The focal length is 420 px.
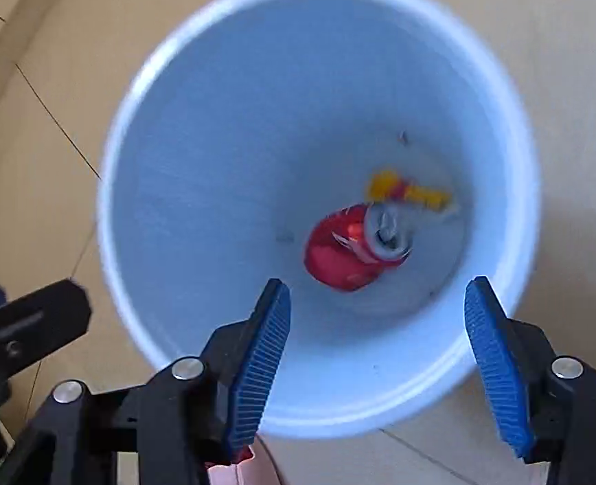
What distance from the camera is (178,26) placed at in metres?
0.556

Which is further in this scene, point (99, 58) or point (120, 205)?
point (99, 58)

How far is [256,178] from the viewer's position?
363 millimetres

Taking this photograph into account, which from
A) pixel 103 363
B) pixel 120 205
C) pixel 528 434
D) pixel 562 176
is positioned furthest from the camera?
pixel 103 363

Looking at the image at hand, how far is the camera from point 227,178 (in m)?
0.333

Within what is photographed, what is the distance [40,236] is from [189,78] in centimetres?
58.0

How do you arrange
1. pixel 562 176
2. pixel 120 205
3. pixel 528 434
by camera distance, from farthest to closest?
pixel 562 176, pixel 120 205, pixel 528 434

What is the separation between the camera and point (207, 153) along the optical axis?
0.298m

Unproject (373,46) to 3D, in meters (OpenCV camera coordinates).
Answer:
(0.043, -0.116, 0.230)

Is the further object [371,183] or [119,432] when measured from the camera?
[371,183]

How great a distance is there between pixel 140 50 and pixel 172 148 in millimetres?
418

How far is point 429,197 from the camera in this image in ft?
1.332

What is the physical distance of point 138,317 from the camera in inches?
9.66

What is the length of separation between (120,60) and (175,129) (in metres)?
0.444

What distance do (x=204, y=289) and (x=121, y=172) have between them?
11.0cm

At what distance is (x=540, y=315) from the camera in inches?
15.53

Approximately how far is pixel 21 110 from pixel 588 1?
983 millimetres

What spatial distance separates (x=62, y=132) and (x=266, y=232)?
47.7 centimetres

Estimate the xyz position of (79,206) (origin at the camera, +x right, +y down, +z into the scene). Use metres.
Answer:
(-0.352, -0.044, 0.615)

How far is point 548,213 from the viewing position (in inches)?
15.40

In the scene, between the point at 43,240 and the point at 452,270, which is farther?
the point at 43,240

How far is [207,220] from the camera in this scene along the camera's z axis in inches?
12.91

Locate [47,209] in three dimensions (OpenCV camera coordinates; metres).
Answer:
(-0.441, -0.040, 0.648)
